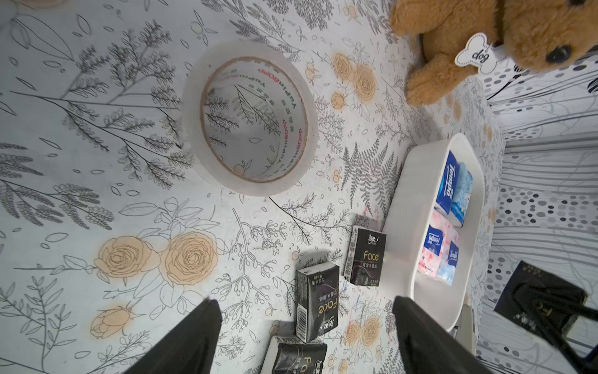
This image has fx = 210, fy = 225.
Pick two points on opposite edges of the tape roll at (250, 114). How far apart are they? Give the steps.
Physical size ≈ 9.6 cm
Edges: (183, 118), (317, 118)
Apparent size = 317 - 183 = 134 px
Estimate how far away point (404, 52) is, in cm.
31.9
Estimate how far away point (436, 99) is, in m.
0.318
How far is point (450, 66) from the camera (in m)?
0.285
